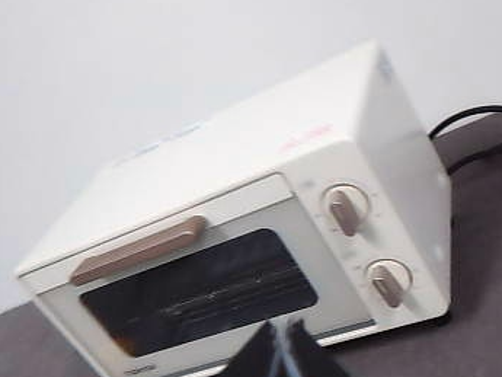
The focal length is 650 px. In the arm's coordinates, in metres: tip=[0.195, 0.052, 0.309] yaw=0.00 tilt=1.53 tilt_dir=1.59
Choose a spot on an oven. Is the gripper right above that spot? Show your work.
Oven: at (248, 258)
Going straight down, the gripper lands: below the image
Gap right in the image ~ -0.109 m
Gap up in the image ~ 0.379 m
Image right, in the arm's axes = (cos(yaw), sin(yaw)) = (cos(0.00), sin(0.00)) = (1.000, 0.000)
Image up, in the arm's axes = (-sin(yaw), cos(yaw)) = (0.000, 1.000)
Move = gap right * image right + gap up * image up = -0.109 * (1.000, 0.000) + 0.379 * (0.000, 1.000) = (-0.109, 0.379) m
Goal = tip + move = (0.195, 0.052) + (-0.109, 0.379) = (0.086, 0.431) m
Length of the move = sqrt((-0.109)**2 + 0.379**2) = 0.394 m
Lined up (within 0.02 m)? 0.394 >= 0.02, so no
